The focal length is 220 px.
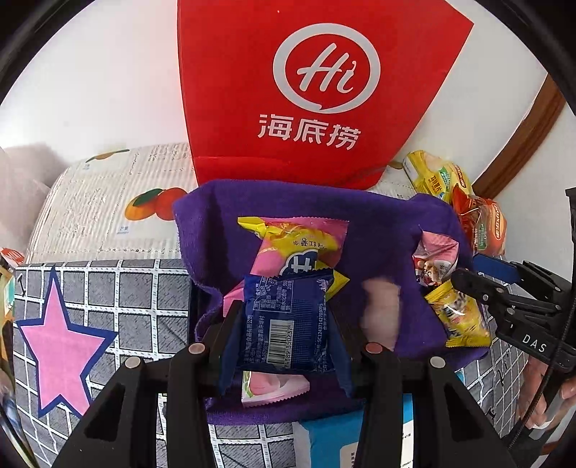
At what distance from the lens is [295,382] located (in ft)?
0.480

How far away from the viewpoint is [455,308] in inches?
6.51

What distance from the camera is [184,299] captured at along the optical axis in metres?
0.178

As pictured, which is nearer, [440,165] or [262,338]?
[262,338]

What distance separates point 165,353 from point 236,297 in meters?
0.091

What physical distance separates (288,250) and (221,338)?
0.255 feet

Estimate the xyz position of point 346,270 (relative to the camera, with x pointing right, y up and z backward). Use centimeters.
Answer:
(6.3, -2.0, -21.5)

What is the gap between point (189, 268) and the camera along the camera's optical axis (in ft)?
0.513

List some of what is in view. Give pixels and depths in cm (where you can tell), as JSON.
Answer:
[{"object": "purple cloth", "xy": [374, 230], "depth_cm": 23.9}, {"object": "bedspread", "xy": [107, 317], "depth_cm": 15.2}, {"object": "pink-and-yellow packet", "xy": [298, 245], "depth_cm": 14.8}, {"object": "dark blue packet", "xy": [288, 324], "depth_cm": 10.7}, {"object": "red paper bag", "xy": [317, 90], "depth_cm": 13.9}, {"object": "light blue pack", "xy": [331, 442]}]

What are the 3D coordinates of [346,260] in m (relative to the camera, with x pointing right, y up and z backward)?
(0.064, -0.011, -0.219)

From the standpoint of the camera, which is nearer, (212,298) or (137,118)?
(212,298)

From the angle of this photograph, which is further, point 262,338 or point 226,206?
point 226,206

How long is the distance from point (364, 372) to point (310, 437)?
7.8 centimetres

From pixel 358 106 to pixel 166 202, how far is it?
22.2 centimetres

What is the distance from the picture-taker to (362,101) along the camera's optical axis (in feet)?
0.482

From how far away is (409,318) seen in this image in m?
0.202

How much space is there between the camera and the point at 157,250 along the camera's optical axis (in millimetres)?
196

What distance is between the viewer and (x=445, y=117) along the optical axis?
0.266 meters
